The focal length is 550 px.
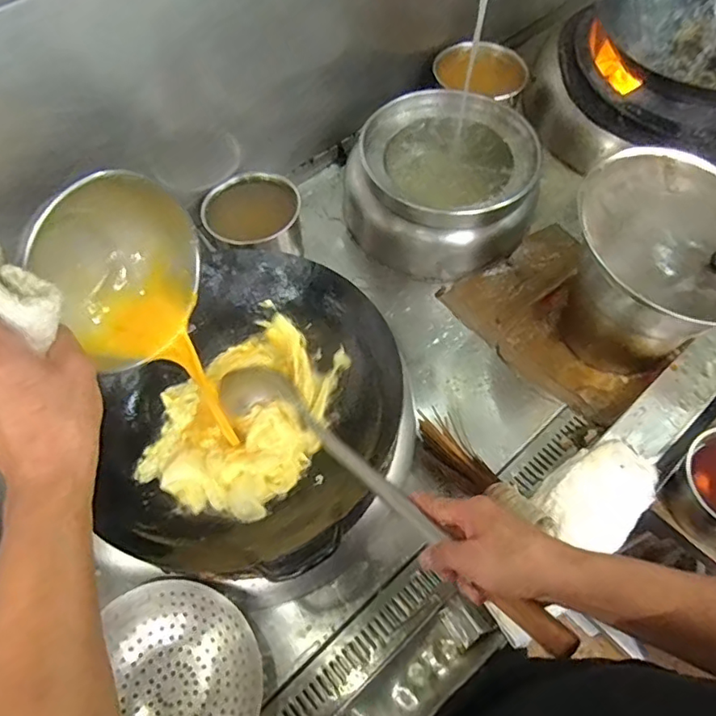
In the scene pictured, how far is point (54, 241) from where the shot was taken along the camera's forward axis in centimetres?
49.5

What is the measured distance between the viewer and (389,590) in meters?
0.82

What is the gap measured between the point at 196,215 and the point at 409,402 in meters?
0.52

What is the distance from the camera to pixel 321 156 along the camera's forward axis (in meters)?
1.22

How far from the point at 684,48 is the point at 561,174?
43.1 cm

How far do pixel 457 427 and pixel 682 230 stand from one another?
18.35 inches

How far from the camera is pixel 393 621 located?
80.3 cm

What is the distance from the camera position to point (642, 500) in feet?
2.62

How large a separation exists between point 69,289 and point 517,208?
2.658ft

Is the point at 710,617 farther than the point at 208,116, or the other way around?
the point at 208,116

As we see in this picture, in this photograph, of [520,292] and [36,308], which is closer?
[36,308]

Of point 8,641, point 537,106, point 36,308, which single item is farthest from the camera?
point 537,106

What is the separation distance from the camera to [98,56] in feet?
2.79

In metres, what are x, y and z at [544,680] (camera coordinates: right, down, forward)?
(0.135, 0.234, 0.400)

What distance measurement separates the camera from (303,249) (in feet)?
3.65

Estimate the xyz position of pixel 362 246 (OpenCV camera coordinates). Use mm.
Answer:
(9, -228, 1127)

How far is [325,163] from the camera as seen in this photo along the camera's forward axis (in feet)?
3.98

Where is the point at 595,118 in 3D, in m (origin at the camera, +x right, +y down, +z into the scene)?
(0.509, -0.515, 1.188)

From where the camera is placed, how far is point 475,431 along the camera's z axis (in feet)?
3.07

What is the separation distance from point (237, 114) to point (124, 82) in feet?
0.74

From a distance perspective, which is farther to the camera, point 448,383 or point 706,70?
point 706,70

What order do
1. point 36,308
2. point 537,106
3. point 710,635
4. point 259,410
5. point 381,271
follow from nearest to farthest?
point 36,308 < point 710,635 < point 259,410 < point 381,271 < point 537,106

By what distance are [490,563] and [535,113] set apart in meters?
1.19
